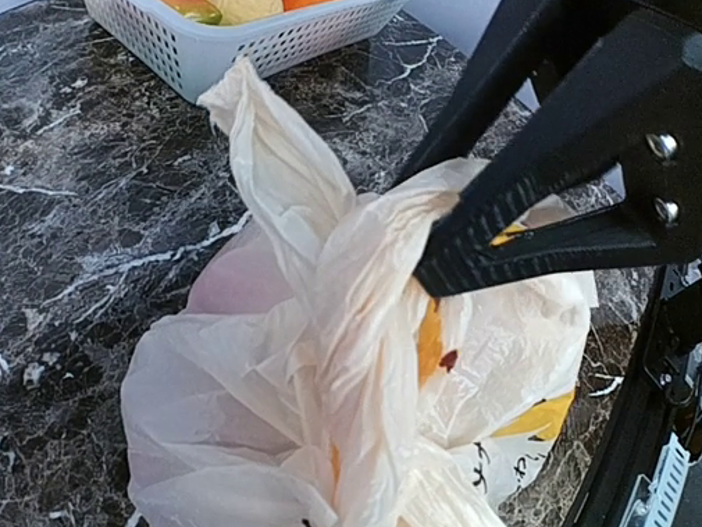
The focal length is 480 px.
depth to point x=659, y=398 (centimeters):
40
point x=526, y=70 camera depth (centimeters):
10
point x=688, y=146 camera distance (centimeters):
8
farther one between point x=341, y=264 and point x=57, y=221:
point x=57, y=221
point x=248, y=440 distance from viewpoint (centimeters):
14
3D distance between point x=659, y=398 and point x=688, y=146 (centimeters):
43
